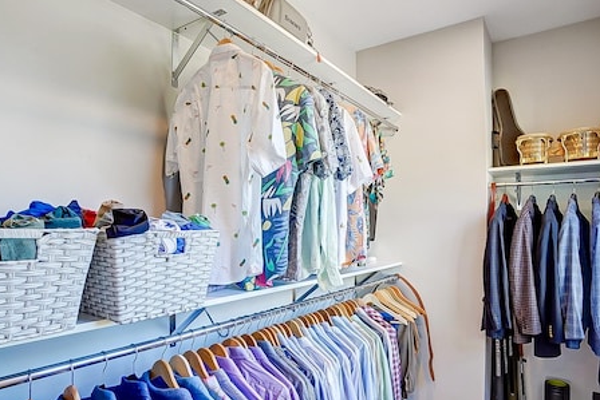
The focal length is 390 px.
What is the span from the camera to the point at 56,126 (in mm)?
1188

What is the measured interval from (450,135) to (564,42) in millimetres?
976

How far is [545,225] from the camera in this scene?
210 cm

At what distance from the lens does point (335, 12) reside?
2383 millimetres

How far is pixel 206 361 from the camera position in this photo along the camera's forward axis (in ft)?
4.01

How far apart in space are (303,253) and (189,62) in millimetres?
874

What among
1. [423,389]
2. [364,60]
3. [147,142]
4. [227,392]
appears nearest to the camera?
[227,392]

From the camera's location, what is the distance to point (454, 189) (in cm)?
240

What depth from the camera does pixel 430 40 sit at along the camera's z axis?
2.58m

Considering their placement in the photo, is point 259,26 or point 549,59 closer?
point 259,26

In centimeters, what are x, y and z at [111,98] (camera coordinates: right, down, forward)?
(-62, -33, 133)

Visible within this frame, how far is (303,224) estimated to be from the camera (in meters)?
1.52

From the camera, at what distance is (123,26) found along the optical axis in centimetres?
138

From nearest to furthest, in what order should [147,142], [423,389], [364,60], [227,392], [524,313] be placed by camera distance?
[227,392] → [147,142] → [524,313] → [423,389] → [364,60]

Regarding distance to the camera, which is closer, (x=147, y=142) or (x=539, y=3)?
(x=147, y=142)

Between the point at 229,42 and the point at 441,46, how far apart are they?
1644mm

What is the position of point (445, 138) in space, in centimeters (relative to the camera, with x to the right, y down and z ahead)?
(91, -38, 246)

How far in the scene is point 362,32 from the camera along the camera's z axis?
261cm

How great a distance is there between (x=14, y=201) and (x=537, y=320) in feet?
7.67

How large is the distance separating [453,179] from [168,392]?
6.67 ft

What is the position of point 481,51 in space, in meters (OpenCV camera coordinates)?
(1.09, -0.88, 2.39)

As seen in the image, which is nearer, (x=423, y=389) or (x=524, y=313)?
(x=524, y=313)

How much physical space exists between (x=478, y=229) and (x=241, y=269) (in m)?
1.63
